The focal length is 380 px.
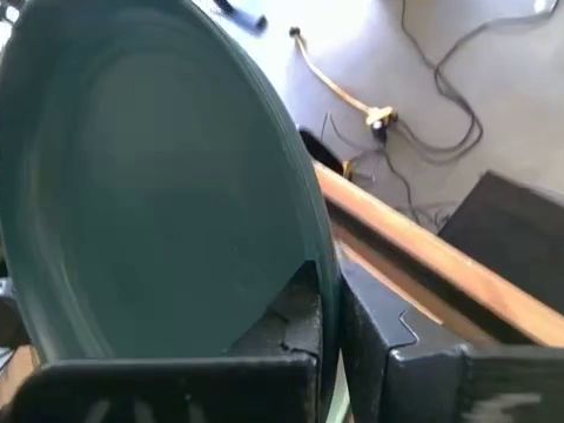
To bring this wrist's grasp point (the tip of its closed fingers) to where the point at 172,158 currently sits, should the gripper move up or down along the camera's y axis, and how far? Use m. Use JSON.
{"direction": "up", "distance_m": 0.039}

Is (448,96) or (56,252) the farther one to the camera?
(448,96)

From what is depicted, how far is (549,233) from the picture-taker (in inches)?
24.33

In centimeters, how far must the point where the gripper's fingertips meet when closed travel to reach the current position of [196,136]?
6.7

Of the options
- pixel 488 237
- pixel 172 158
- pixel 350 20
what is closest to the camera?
pixel 172 158

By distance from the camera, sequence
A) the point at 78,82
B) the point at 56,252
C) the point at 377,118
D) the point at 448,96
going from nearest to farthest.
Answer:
the point at 78,82
the point at 56,252
the point at 448,96
the point at 377,118

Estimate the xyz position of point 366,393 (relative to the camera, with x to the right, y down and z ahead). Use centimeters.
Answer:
(1.6, 3.5, 7.3)

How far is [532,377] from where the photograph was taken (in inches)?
1.38

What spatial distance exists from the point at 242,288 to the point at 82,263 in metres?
0.092

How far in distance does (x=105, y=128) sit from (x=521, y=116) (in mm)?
1389

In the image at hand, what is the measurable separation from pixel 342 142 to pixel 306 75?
1.621 ft

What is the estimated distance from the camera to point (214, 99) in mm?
126

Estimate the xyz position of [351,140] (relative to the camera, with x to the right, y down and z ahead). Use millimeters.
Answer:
(292, -296, 1582)

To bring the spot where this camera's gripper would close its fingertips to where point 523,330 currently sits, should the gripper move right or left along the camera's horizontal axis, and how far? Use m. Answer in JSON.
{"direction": "right", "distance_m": 0.178}

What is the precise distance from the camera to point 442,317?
35.1cm

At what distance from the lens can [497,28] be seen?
138.1 centimetres

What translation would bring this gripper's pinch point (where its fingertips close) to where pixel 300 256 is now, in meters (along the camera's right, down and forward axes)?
(-0.008, -0.005, 0.008)

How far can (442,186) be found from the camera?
128.9cm

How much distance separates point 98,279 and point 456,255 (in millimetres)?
309

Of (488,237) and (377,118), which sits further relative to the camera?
(377,118)

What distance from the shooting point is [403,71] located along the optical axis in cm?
156.0

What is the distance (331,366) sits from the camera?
86 millimetres

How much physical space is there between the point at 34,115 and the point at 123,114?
0.057 metres

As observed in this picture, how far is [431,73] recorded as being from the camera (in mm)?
1476

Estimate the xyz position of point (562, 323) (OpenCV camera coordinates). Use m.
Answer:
(0.221, 0.089, 0.292)

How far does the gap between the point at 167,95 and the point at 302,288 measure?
0.300 feet

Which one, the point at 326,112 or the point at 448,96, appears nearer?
the point at 448,96
